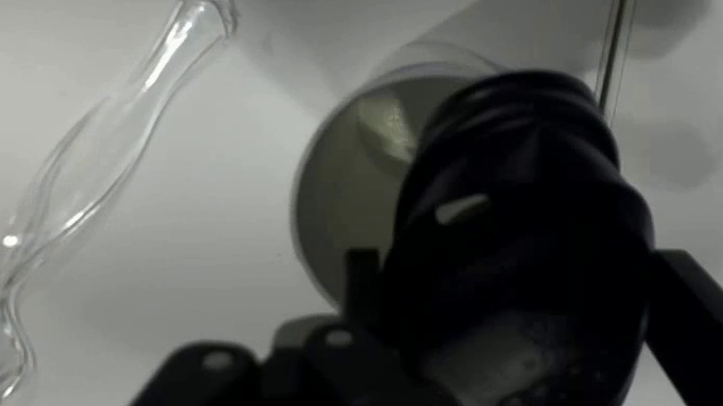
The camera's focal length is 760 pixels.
The z-distance from the camera to point [423, 365] is 6 inches.
Between point [34, 41] and point [67, 329], the more distant from the lens is point [67, 329].
The distance from point [684, 168] to point [305, 56] is 6 inches.
The estimated depth of point [75, 223] from the camera is 11 inches.
The picture puts point [684, 168] at a depth of 11 inches.
In camera coordinates, point [45, 305] has a depth of 12 inches.
